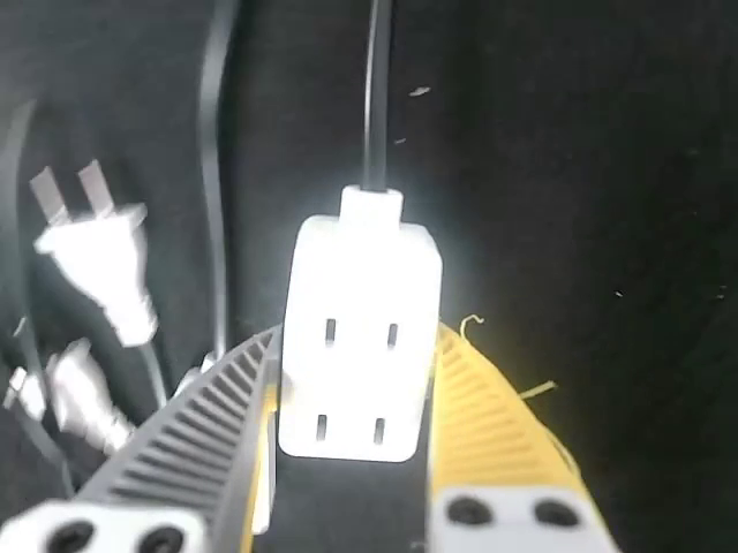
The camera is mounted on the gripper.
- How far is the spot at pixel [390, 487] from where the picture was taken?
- ~16.9 centimetres
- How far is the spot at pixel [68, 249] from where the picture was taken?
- ~13.6 centimetres
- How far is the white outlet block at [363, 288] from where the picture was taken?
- ~11.3 centimetres
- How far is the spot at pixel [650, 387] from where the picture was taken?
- ~15.6 centimetres
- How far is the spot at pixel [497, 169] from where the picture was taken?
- ~13.3 centimetres
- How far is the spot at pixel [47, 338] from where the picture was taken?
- ~14.9 centimetres
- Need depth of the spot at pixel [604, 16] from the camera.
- ~12.0 centimetres
